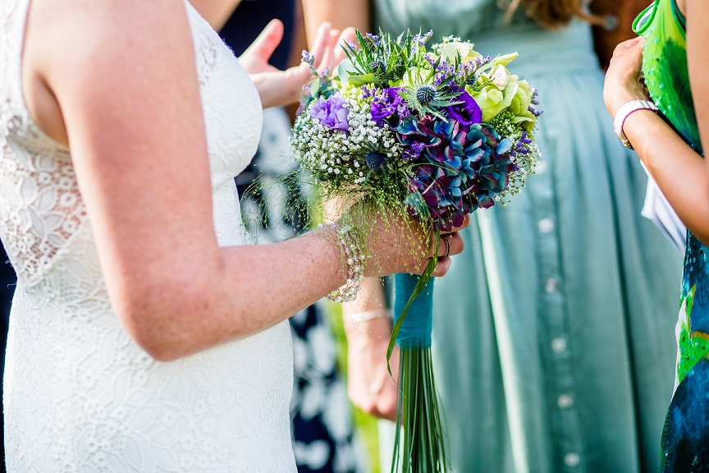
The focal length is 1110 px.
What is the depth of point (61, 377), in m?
1.046
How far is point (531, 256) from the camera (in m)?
1.593
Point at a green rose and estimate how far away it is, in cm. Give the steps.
Position in the image: (493, 91)
Opposite edges: (482, 121), (503, 66)
Apparent size = √((503 - 482)² + (121 - 66)²) = 59 px
Physical size ≈ 6.1 cm
Distance from the camera = focal length × physical size / apparent size = 1110 × 6.1 / 59 = 114.8 cm
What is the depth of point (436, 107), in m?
1.133
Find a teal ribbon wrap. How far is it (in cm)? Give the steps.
Position in the image: (415, 312)
Opposite edges: (410, 274), (416, 349)
Apparent size = √((416 - 410)² + (349 - 274)²) = 75 px
Physical size ≈ 8.6 cm
Distance from the camera = focal length × physical size / apparent size = 1110 × 8.6 / 75 = 127.3 cm
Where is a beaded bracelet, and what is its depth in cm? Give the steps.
Position in the image: (351, 263)
Opposite edges: (346, 226), (349, 300)
Apparent size = √((349 - 346)² + (300 - 226)²) = 74 px
Physical size ≈ 7.3 cm
Distance from the camera = focal length × physical size / apparent size = 1110 × 7.3 / 74 = 109.5 cm
